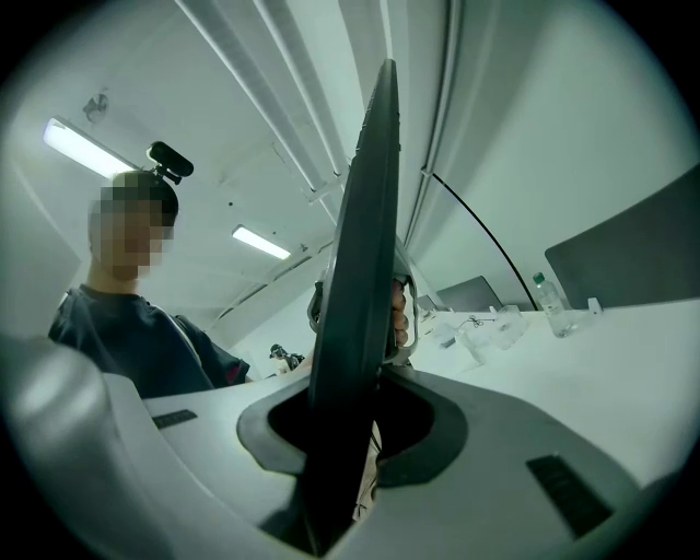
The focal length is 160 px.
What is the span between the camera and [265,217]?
223.3 cm

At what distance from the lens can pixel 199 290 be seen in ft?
8.720

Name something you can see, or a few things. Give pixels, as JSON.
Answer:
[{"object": "keyboard", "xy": [361, 284]}]

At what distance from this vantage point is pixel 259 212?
2.108m

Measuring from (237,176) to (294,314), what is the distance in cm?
286.4

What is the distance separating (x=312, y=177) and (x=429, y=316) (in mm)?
1715

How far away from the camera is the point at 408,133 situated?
649 mm

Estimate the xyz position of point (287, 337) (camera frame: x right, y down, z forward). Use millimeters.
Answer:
(-1457, 1248, 3541)

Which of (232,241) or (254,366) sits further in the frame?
(254,366)

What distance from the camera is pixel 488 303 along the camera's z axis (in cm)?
75.8

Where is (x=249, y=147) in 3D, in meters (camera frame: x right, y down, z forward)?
(-1.057, -1.420, 1.282)

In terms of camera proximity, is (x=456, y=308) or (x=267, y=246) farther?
(x=267, y=246)

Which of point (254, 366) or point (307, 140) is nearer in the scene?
point (307, 140)

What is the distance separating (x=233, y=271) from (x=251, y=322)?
1.579 metres

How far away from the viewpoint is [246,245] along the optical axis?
248.6 centimetres

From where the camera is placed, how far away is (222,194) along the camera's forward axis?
1555 mm

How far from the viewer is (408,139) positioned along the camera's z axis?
683mm

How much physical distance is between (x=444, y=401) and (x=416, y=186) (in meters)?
1.387
